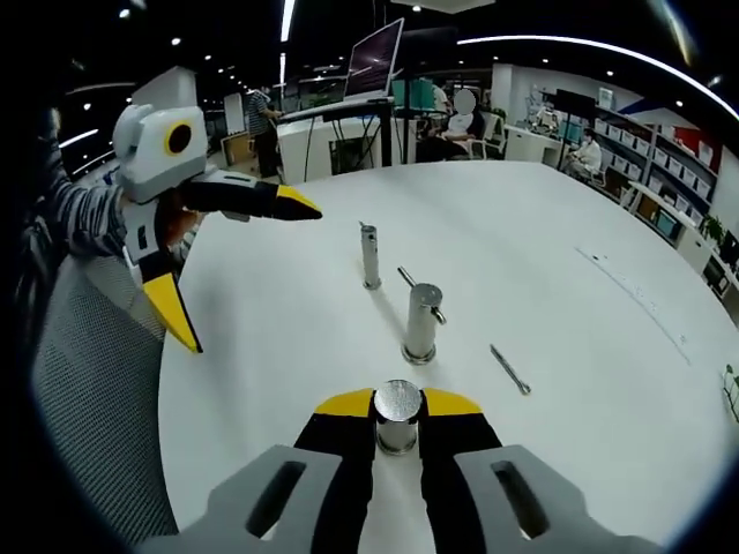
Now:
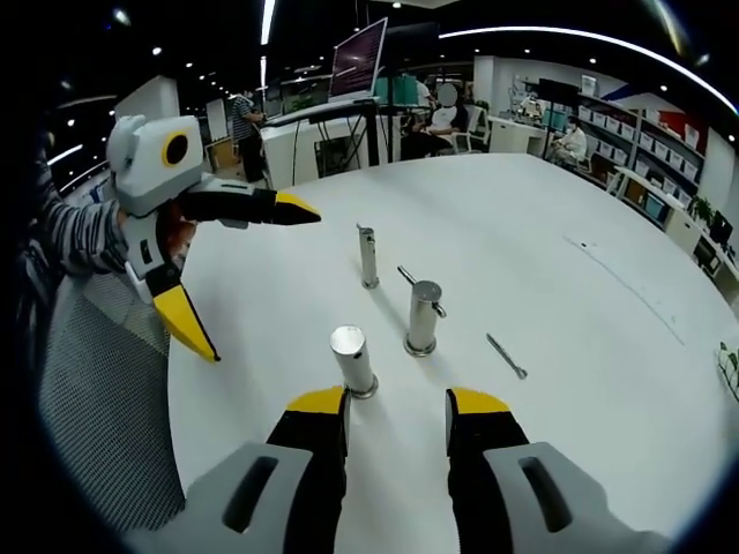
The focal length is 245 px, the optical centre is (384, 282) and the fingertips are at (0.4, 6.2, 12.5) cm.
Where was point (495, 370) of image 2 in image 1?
[496, 383]
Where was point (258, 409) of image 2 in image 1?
[244, 405]
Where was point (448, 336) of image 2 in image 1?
[448, 345]
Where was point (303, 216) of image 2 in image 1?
[303, 211]
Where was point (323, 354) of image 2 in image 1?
[318, 355]
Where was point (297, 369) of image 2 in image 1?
[289, 367]
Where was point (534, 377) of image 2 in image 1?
[537, 393]
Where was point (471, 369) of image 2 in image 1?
[470, 381]
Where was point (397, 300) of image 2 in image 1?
[397, 303]
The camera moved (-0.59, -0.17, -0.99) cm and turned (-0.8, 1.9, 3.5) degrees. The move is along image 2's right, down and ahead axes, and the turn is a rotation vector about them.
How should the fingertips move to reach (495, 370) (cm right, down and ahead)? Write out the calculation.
Match in image 1: (496, 383)
Lens distortion: too large to triangulate
Estimated depth ≈ 17.4 cm
Right of the camera ≈ 8.9 cm
Down from the camera ≈ 7.0 cm
Offset = (right, down, depth) − fingertips = (8.9, 7.0, 17.4) − (0.4, 6.2, 12.5) = (8.5, 0.8, 4.9) cm
Would closing now pinch that exact spot? no
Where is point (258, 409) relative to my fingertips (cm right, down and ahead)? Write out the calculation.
Match in image 1: (244, 405)
Lens distortion: too large to triangulate
Estimated depth ≈ 15.4 cm
Right of the camera ≈ -9.9 cm
Down from the camera ≈ 9.9 cm
Offset = (right, down, depth) − fingertips = (-9.9, 9.9, 15.4) − (0.4, 6.2, 12.5) = (-10.3, 3.7, 2.9) cm
Would closing now pinch that exact spot? no
